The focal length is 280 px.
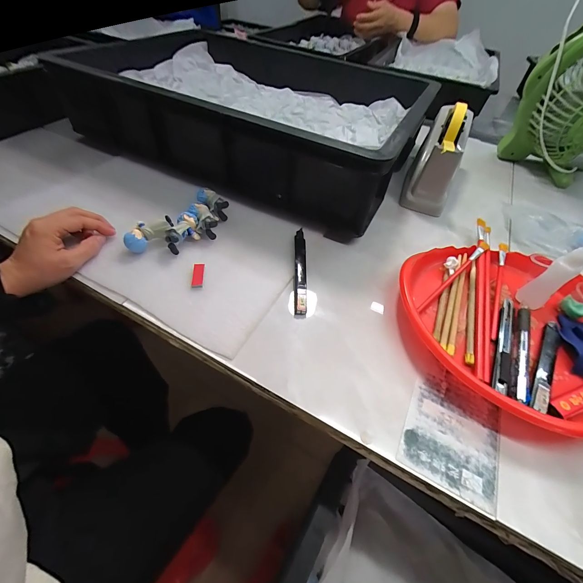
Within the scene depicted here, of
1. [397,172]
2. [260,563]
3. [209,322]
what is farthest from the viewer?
[260,563]

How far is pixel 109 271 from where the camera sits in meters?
0.34

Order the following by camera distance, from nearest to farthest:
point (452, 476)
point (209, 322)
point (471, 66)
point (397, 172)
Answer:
point (452, 476) < point (209, 322) < point (397, 172) < point (471, 66)

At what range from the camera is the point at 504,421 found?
10.50 inches

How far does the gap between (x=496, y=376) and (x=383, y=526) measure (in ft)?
0.81

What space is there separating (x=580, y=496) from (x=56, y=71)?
33.02 inches

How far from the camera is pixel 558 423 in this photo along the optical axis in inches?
9.37

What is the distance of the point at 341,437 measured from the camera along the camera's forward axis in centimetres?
25.8

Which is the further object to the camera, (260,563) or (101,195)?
(260,563)

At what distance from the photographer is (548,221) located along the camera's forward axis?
16.82 inches

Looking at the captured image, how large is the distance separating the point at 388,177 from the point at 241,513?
870 mm

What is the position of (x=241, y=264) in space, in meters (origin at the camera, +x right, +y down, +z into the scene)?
(-0.065, -0.035, 0.366)

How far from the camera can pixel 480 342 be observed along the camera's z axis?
31.1 centimetres

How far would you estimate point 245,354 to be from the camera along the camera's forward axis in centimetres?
29.1

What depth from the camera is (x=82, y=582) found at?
0.976ft

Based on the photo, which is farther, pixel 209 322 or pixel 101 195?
pixel 101 195

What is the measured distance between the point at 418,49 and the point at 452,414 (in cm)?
115.7

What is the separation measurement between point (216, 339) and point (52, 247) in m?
0.22

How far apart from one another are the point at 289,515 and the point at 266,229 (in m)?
0.73

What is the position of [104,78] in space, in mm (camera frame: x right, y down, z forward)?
(-284, -324, 428)

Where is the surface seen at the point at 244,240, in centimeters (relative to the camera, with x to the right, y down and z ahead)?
(-6.6, -7.2, 39.8)

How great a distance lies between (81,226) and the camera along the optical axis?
1.121ft

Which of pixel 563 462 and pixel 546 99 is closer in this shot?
pixel 563 462
